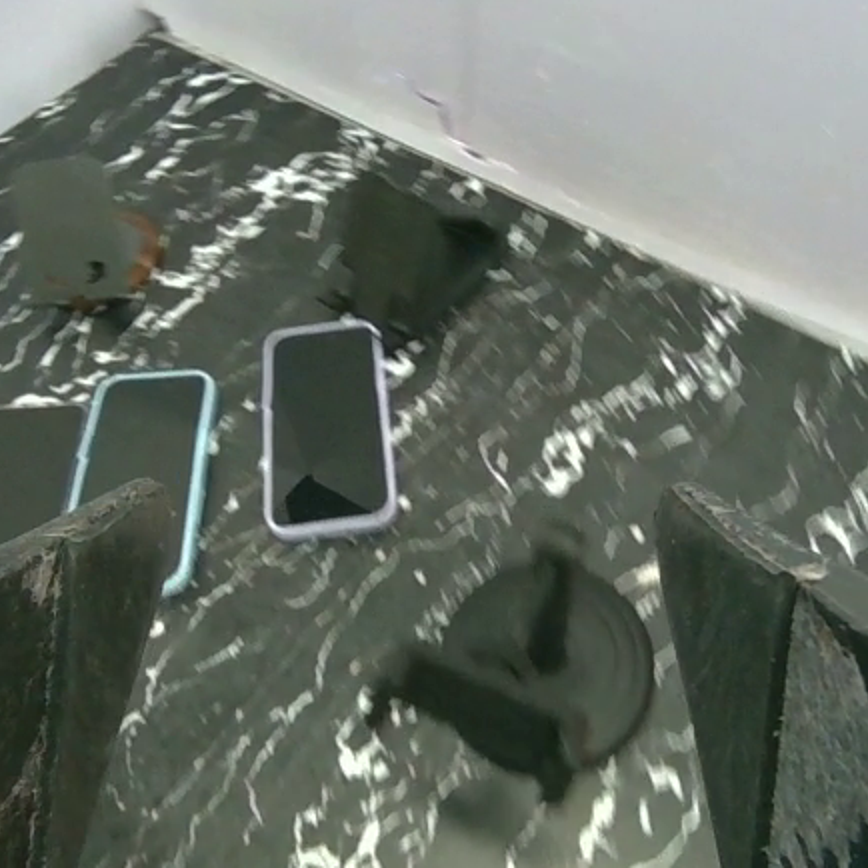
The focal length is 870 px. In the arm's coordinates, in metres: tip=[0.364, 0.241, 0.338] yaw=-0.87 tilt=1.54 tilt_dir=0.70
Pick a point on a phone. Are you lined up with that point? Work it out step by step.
Phone: at (331, 489)
Where the gripper would land, going straight down: (476, 858)
Offset right in the image ≈ -0.079 m
Offset up in the image ≈ 0.193 m
Image right, in the arm's axes = (cos(yaw), sin(yaw)) = (cos(-0.87), sin(-0.87)) = (0.645, -0.764)
Image up, in the arm's axes = (-sin(yaw), cos(yaw)) = (0.764, 0.645)
Move = offset right * image right + offset up * image up = -0.079 * (0.645, -0.764) + 0.193 * (0.764, 0.645) = (0.096, 0.185) m
Target = tip + move = (0.364, 0.241) + (0.096, 0.185) = (0.460, 0.426) m
Length of the move = sqrt(0.096^2 + 0.185^2) = 0.208 m
Lined up (within 0.02 m)? 0.208 >= 0.02, so no
